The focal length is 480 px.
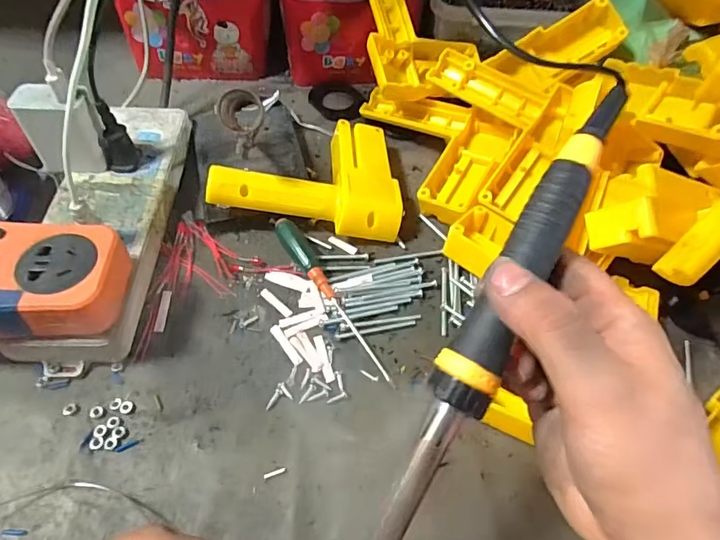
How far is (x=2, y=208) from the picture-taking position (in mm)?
371

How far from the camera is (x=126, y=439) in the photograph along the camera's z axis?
10.96 inches

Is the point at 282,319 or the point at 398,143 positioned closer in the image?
the point at 282,319

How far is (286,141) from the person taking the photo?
412 mm

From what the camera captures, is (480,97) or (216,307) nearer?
(216,307)

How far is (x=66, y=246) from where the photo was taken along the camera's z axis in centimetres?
27.6

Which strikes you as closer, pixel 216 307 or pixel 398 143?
pixel 216 307

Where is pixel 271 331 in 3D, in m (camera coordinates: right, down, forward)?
(-0.060, 0.042, 0.323)

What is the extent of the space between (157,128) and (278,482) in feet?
0.979

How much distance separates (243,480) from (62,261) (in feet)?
0.526

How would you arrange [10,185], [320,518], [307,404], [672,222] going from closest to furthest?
[320,518], [307,404], [672,222], [10,185]

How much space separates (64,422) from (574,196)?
0.298 metres

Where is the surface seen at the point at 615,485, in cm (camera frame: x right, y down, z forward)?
(7.7, 6.5, 14.3)

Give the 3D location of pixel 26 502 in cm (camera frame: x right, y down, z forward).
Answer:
(-17.8, 12.4, 25.4)

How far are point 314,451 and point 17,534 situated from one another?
157 millimetres

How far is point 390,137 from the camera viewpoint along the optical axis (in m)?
0.458

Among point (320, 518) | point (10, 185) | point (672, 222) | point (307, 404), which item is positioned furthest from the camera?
point (10, 185)

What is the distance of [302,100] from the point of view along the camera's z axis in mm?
479

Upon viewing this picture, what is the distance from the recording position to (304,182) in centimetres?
36.2

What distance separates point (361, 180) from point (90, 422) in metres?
0.243

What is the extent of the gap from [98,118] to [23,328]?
0.159 metres

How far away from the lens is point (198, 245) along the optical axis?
36.2 cm

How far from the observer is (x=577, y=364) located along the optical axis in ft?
0.483
